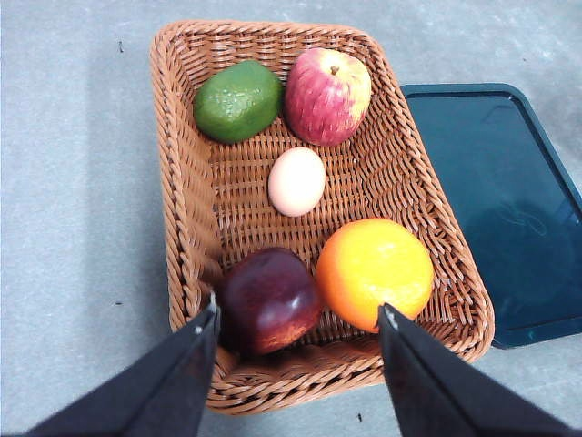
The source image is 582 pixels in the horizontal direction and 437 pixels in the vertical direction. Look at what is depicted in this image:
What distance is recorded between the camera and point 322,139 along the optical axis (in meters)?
0.345

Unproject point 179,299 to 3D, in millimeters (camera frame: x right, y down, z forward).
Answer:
(-69, 46, 233)

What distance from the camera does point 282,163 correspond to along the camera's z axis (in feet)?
1.028

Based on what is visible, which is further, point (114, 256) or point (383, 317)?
point (114, 256)

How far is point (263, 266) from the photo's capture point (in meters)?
0.245

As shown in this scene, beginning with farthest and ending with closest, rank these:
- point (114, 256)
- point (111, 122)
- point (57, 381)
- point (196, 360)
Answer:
point (111, 122) > point (114, 256) > point (57, 381) > point (196, 360)

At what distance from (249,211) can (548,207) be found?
0.288 meters

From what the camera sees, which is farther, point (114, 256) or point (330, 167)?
point (330, 167)

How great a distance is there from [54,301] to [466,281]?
277 millimetres

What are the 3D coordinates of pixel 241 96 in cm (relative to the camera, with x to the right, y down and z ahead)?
(-4.7, -9.3, 31.4)

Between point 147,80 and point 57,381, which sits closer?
point 57,381

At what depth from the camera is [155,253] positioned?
30.9cm

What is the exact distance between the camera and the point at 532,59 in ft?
1.699

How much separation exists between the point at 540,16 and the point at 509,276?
42.2 cm

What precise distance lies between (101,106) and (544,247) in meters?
0.413

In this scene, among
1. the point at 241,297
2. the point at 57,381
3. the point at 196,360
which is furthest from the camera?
the point at 57,381

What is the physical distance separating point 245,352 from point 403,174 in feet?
0.598

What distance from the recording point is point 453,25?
0.522m

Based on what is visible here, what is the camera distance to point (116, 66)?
1.272 feet

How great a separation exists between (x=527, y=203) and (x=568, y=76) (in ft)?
0.763

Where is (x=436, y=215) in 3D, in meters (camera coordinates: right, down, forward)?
(0.097, -0.002, 0.301)

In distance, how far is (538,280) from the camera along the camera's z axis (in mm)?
358

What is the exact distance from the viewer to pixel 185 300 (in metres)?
0.236
